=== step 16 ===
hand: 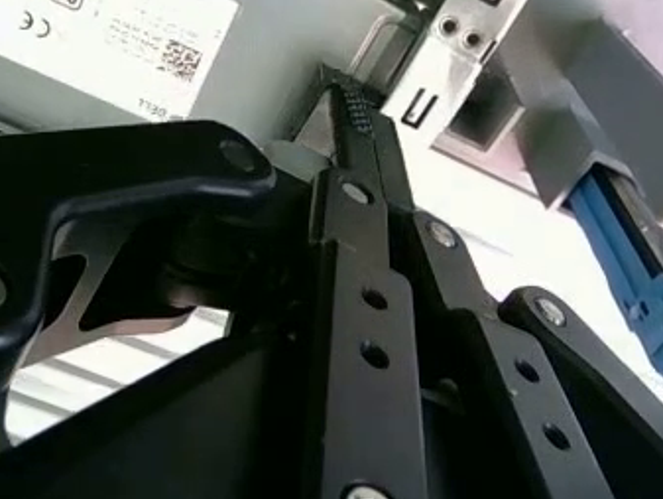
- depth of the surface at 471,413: 9 cm.
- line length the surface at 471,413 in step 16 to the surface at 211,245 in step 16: 4 cm.
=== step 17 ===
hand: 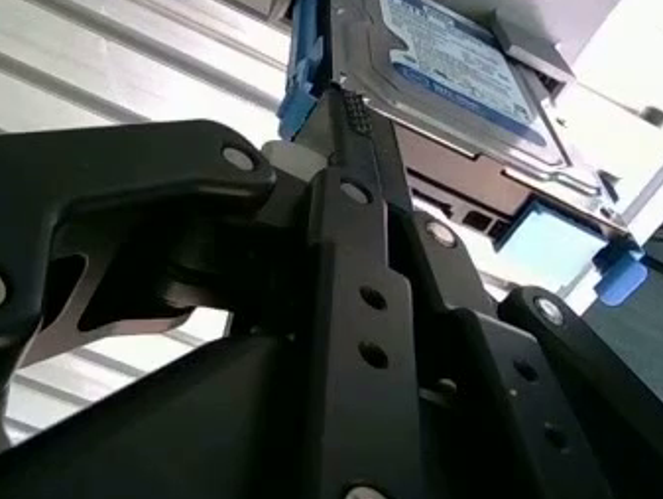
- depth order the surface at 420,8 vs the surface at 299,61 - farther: The surface at 420,8.
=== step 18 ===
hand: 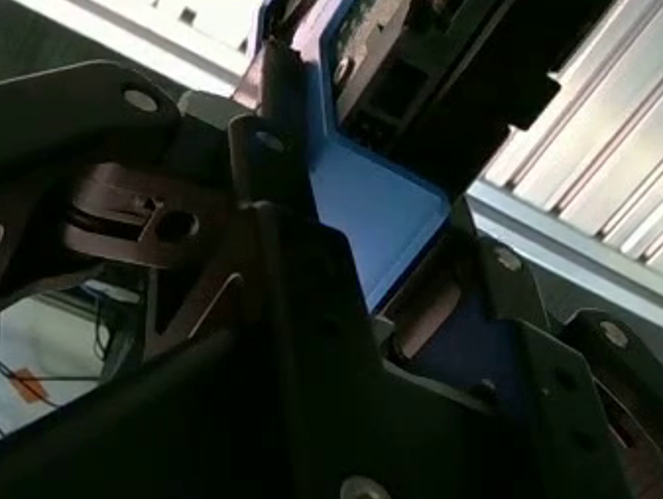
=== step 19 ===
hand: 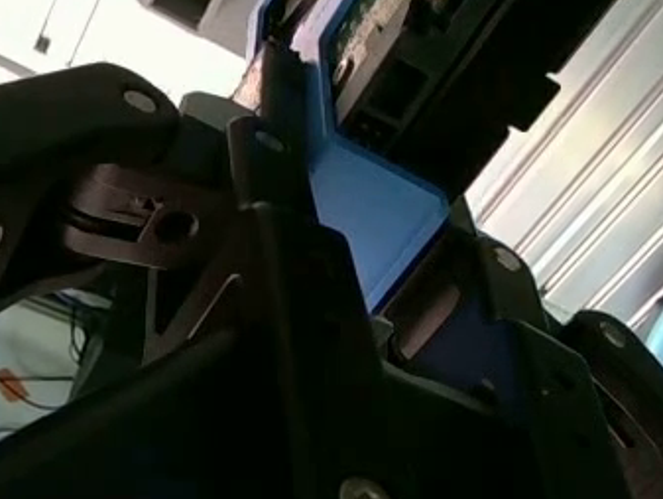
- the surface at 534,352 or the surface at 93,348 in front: The surface at 534,352.
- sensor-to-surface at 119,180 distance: 10 cm.
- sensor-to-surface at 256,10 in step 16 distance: 20 cm.
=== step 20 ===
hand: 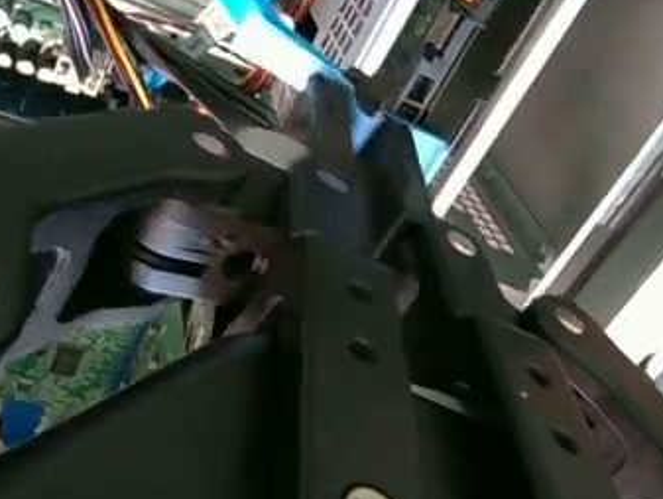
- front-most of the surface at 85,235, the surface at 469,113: The surface at 85,235.
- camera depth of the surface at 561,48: 30 cm.
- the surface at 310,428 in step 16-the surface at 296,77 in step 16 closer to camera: The surface at 310,428 in step 16.
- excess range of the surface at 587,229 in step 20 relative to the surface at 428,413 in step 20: 14 cm.
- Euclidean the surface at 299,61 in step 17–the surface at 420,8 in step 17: 10 cm.
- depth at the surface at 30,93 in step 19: 10 cm.
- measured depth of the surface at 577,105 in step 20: 28 cm.
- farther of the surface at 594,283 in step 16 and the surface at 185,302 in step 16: The surface at 594,283 in step 16.
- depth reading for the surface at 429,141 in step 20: 22 cm.
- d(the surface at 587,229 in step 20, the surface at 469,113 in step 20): 5 cm.
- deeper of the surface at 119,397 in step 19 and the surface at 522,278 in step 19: The surface at 522,278 in step 19.
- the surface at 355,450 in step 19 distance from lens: 7 cm.
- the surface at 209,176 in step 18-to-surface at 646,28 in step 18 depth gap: 36 cm.
